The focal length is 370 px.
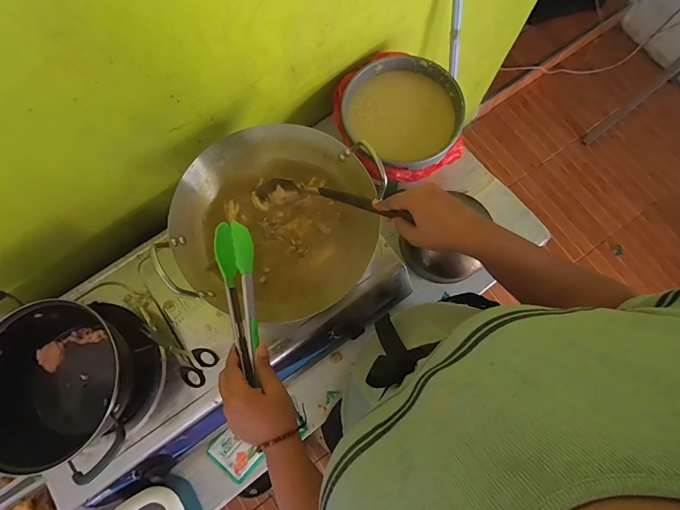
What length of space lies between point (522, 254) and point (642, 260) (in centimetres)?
130.8

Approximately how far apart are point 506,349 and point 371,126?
608 mm

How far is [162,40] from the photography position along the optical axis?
19.04 inches

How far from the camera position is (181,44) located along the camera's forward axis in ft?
1.645

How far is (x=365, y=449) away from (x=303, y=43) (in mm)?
631

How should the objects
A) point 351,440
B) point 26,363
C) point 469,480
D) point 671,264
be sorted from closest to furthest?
point 469,480, point 351,440, point 26,363, point 671,264

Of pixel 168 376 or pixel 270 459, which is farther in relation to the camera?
pixel 168 376

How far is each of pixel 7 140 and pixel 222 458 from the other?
0.601 m

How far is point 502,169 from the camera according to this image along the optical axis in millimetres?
1499

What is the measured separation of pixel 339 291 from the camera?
658 millimetres

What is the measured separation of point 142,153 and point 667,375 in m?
0.696

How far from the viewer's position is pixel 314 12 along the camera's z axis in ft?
1.952

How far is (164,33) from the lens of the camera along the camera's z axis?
476mm

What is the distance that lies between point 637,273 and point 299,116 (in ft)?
4.339

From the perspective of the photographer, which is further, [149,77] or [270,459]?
[149,77]

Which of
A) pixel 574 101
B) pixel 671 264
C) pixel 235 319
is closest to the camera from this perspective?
pixel 235 319

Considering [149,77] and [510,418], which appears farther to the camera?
[149,77]

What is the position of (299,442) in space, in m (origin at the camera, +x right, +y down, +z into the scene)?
(-0.048, 0.220, 0.434)

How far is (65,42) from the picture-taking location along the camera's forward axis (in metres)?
0.418

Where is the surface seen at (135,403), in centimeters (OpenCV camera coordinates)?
(-34.6, 25.1, 62.8)

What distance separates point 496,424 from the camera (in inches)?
9.03

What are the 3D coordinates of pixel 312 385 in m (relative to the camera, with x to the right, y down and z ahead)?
(-0.054, 0.256, 0.725)

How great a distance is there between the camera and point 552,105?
151.4cm
